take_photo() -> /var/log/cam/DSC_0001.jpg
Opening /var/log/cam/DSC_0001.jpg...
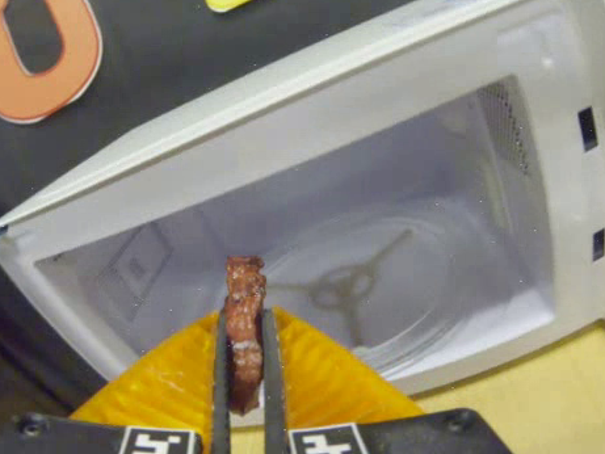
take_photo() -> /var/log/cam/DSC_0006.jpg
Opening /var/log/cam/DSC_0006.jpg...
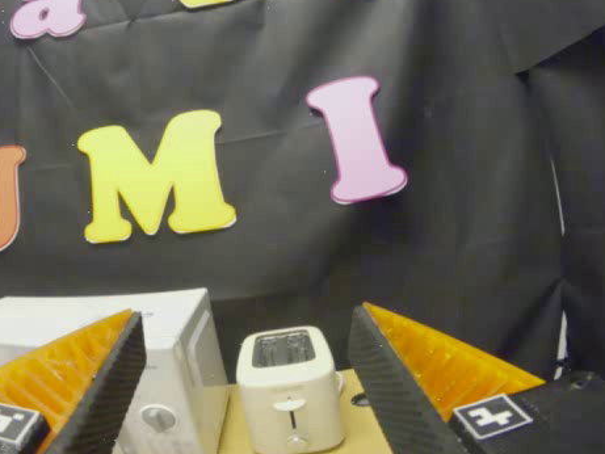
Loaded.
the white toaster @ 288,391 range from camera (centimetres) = 49.1
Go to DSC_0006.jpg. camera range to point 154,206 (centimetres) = 89.3
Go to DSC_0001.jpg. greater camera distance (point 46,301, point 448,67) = point 46,301
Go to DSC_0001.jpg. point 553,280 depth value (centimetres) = 22.7
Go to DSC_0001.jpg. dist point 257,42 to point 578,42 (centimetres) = 49.1
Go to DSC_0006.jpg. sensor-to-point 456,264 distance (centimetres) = 90.3
